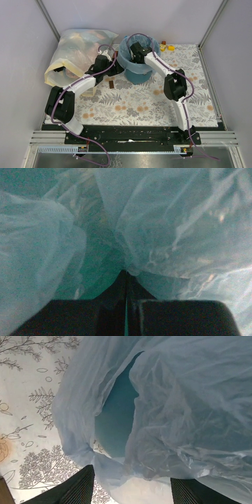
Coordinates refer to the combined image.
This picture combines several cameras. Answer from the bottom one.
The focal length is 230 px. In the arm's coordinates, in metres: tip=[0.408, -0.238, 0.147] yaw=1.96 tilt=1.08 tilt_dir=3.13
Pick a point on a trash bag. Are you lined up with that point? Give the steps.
Trash bag: pixel (237, 389)
Where the gripper would land if lowered straight down: (64, 462)
Offset right in the image ≈ 0.005 m
Offset up in the image ≈ 0.037 m
Image right, in the arm's axes = (cos(yaw), sin(yaw)) = (cos(1.96), sin(1.96)) = (-0.379, 0.925)
Image up, in the arm's axes = (-sin(yaw), cos(yaw)) = (-0.925, -0.379)
Move = offset right · image right + offset up · image up = 0.005 · (-0.379, 0.925) + 0.037 · (-0.925, -0.379) = (-0.036, -0.009) m
Goal = tip + move = (0.408, -0.238) + (-0.036, -0.009) = (0.372, -0.247) m
Length of the move = √((-0.036)² + (-0.009)²) = 0.037 m
Lined up (within 0.02 m)? 0.037 ≥ 0.02, so no
